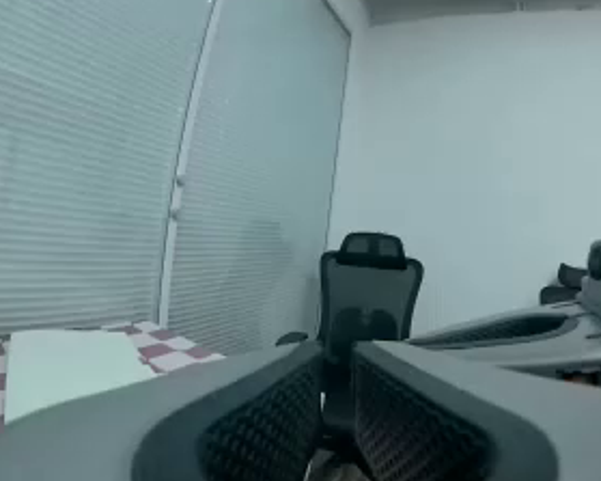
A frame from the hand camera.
> Give the depth of the spot at pixel (524, 108) relative to the camera. Roughly is fine.
Close to 157 cm.
> Distance of the spot at pixel (298, 108) from camera < 100 cm?
No.
> Which of the spot at pixel (537, 356) and the spot at pixel (375, 298) is the camera farther from?
The spot at pixel (375, 298), I'd say.
> I'd like the distance from the camera to the spot at pixel (418, 70). Roughly is fine.
It's 186 cm away.
> How far is the spot at pixel (593, 89) from me, looking through this camera? Roughly is fine.
That's 138 cm.
> Checking: how far is the spot at pixel (524, 108) from the spot at pixel (375, 298)? Roughly is fine.
Just about 144 cm.
